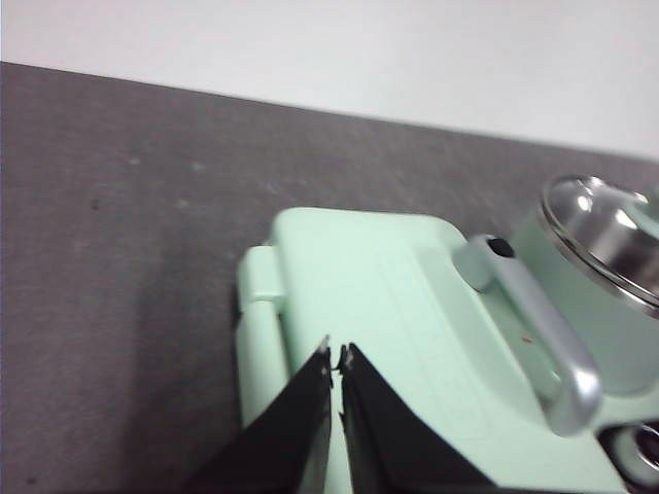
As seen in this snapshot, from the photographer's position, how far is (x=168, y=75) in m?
0.636

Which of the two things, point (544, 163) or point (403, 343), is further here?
point (544, 163)

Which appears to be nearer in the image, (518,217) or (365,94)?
(518,217)

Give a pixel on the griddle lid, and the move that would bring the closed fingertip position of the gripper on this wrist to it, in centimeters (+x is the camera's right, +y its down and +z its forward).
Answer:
(391, 320), offset (3.4, 1.7, 17.3)

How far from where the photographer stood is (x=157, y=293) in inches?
14.71

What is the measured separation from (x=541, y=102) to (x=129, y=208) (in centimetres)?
71.2

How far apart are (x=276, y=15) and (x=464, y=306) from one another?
484 millimetres

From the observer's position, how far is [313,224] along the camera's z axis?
350 millimetres

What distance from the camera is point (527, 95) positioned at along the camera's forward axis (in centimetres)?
81.0

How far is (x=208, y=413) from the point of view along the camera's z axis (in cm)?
31.2

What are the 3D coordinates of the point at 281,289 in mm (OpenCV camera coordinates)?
(-36, 28, 305)

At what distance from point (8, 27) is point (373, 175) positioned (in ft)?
1.541

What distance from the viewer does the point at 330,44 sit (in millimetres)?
662

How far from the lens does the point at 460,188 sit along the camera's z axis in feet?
2.112

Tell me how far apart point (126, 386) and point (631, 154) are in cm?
100.8

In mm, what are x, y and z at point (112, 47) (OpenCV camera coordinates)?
(-284, -253, 595)

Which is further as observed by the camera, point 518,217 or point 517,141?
point 517,141

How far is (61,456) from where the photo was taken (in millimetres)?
269
